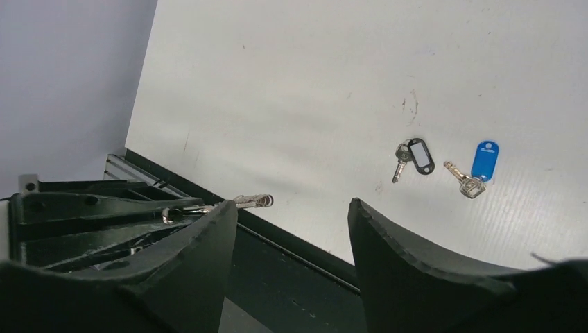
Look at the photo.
Input: To centre the small silver key at 472,186 in a zoomed-in view, which direction should the view window pan, left or right?
Output: Right.
Input: Compared with the right side of the image, does the left side show more or less of the small silver key at 472,186?
Output: Less.
